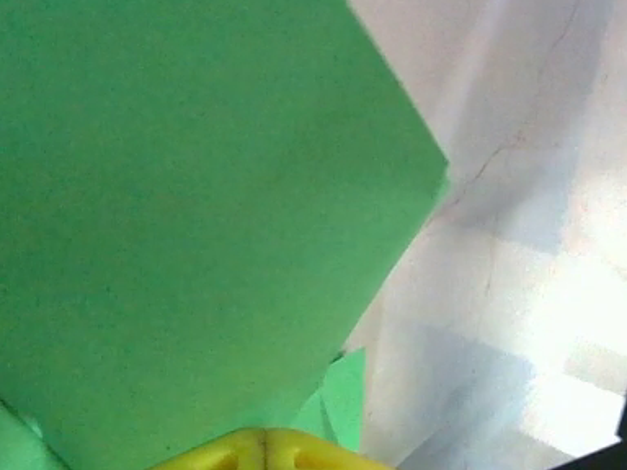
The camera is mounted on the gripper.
[request] Distance from camera to the folded layers near (59, 160): does it exceed 0.023 meters?
[reply] yep
[request] Which one is farther, camera-wise: the point at (407, 173) or the point at (284, 28)?
[reply] the point at (407, 173)
[request] Looking from the camera, how much further away is the point at (441, 390) than the point at (454, 190)?
[reply] 0.023 meters
[request] The point at (203, 59) — depth?
[reply] 0.066 meters
[request] Does the point at (413, 180) sit beyond the 0.2 meters mark from the camera?
[reply] nope
[request] Let me know whether the point at (342, 72) is farther from the camera than 0.1 meters.
[reply] nope
[request] what is distance between the point at (454, 190) and the folded layers near (59, 160)
[reply] 0.089 meters
